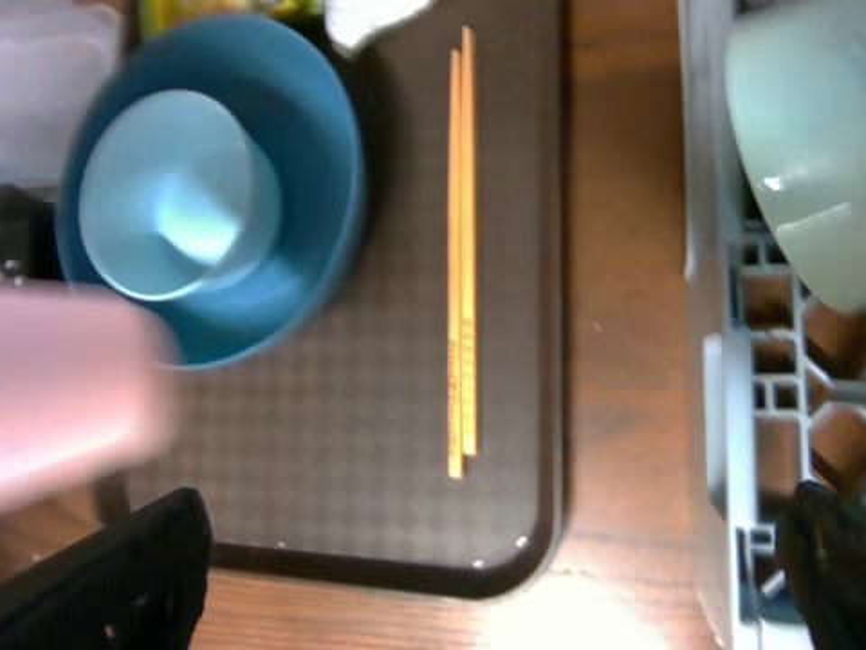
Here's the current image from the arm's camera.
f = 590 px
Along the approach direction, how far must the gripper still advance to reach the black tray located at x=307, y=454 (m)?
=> 0.208 m along the approach axis.
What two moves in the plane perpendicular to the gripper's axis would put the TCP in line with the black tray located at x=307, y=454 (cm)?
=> Shift 10.6 cm to the left and 14.2 cm down.
